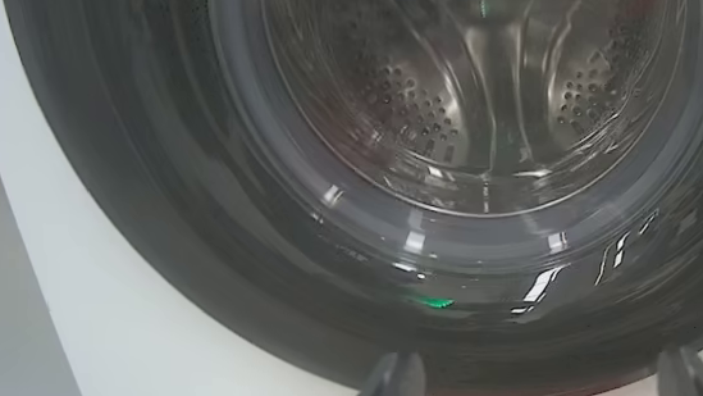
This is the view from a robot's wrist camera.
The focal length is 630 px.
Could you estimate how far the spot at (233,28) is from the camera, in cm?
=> approx. 44.8 centimetres
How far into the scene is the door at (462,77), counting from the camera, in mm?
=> approx. 447 millimetres
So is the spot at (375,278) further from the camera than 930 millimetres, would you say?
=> nope
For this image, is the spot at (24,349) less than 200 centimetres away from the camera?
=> yep
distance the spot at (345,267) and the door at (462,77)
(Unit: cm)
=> approx. 15.4 centimetres
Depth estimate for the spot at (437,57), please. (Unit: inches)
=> approx. 17.6 inches
